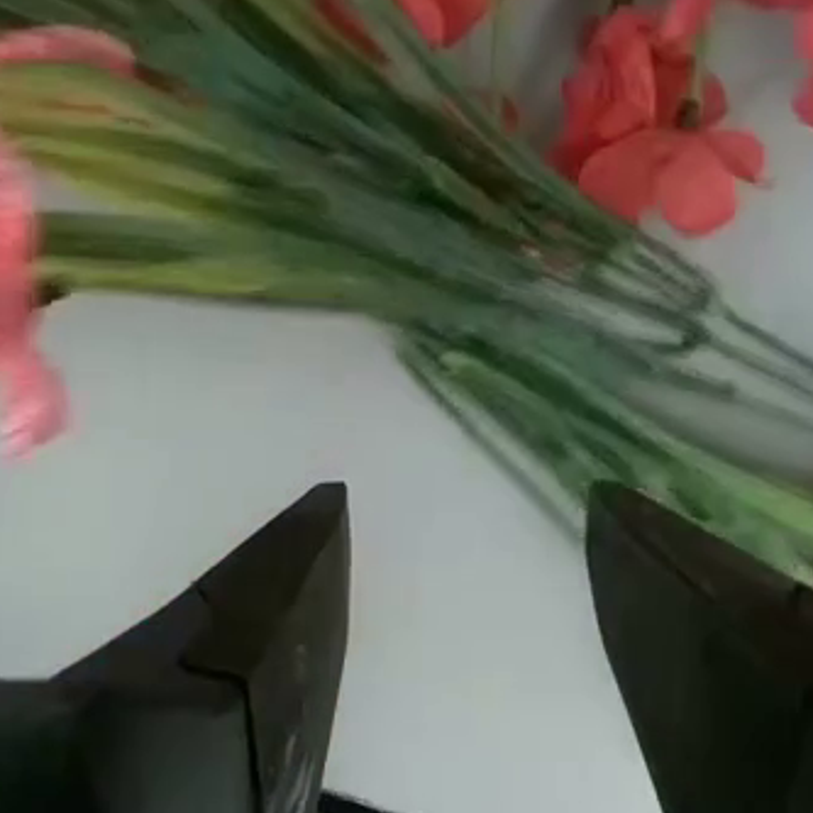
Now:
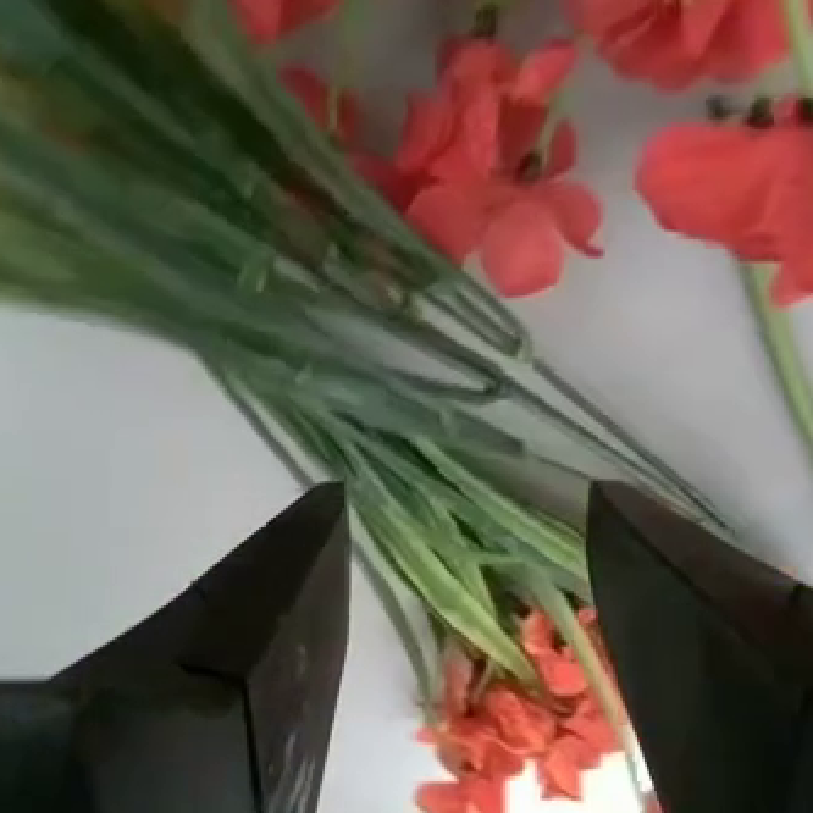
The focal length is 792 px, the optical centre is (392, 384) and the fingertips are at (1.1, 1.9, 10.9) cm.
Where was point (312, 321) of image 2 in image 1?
[505, 297]
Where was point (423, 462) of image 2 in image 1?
[630, 435]
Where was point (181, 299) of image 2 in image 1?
[382, 295]
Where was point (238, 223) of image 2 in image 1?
[432, 215]
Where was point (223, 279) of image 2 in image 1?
[424, 267]
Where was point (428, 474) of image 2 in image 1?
[638, 447]
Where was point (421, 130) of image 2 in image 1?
[580, 101]
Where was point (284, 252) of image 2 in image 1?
[474, 236]
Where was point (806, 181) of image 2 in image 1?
out of view
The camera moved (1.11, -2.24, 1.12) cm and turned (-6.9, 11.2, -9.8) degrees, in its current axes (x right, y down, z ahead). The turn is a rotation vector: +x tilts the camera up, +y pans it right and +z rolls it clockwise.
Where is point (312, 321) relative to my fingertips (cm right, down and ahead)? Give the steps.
In image 1: (505, 297)
Lens distortion: small
With the camera's turn undone = (505, 297) rotated by (6.9, -11.2, 9.8) degrees = (372, 208)
Shift in y = 208 - 321 = -113 px
Pixels from centre = 208 - 384 = -176 px
Depth = (focal length * move down - pixels from centre * move ahead) / shift = (792 * (-2.24) - (-176) * 1.12) / (-113) = (-1774.08 - (-197.12)) / (-113) = -1576.96 / (-113) = 14.0 cm
Right of the camera = (x - centre x) * depth / focal length = (312 - 392) * 14.0 / 792 = -1.4 cm
Down from the camera = (y - centre y) * depth / focal length = (321 - 384) * 14.0 / 792 = -1.1 cm
From the fingertips = (right, down, depth) - fingertips = (-1.4, -1.1, 14.0) - (1.1, 1.9, 10.9) = (-2.5, -3.0, 3.1) cm
Would closing now pinch that exact spot? no
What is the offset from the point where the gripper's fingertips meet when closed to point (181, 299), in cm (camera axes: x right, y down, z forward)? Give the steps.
In image 1: (382, 295)
Lens distortion: small
With the camera's turn undone = (382, 295) rotated by (6.9, -11.2, 9.8) degrees = (248, 180)
Shift in y = 180 - 299 = -119 px
Pixels from centre = 180 - 384 = -204 px
Depth = (focal length * move down - pixels from centre * move ahead) / shift = (792 * (-2.24) - (-204) * 1.12) / (-119) = (-1774.08 - (-228.48)) / (-119) = -1545.6 / (-119) = 13.0 cm
Right of the camera = (x - centre x) * depth / focal length = (181 - 392) * 13.0 / 792 = -3.5 cm
Down from the camera = (y - centre y) * depth / focal length = (299 - 384) * 13.0 / 792 = -1.4 cm
From the fingertips = (right, down, depth) - fingertips = (-3.5, -1.4, 13.0) - (1.1, 1.9, 10.9) = (-4.6, -3.3, 2.1) cm
Would closing now pinch that exact spot? no
